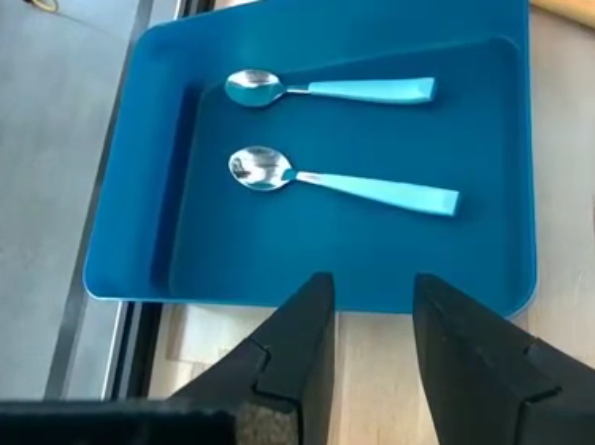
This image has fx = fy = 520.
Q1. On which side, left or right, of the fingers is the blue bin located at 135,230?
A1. Left

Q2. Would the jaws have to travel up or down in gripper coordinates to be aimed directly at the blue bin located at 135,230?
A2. Down

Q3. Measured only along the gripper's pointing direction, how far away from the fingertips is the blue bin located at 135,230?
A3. ~8.5 in

